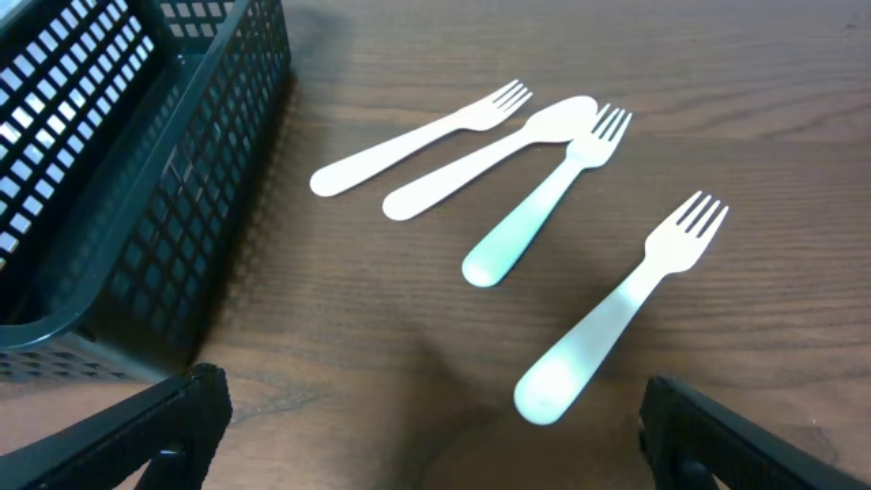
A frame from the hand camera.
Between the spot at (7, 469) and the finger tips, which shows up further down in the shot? the spot at (7, 469)
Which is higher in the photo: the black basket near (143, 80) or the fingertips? the black basket near (143, 80)
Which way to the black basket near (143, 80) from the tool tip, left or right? left
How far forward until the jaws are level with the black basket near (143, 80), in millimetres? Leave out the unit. 270
